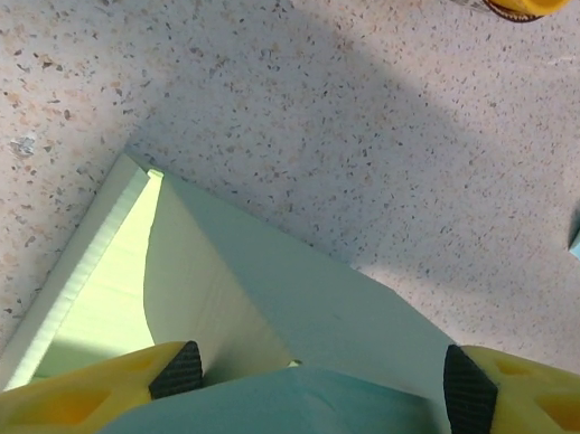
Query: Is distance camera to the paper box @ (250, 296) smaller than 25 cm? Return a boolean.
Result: True
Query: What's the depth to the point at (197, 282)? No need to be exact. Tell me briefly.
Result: From the lens, the point at (197, 282) is about 13 cm away.
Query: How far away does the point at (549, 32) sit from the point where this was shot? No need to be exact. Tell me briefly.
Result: The z-distance from the camera to the point at (549, 32) is 31 cm.
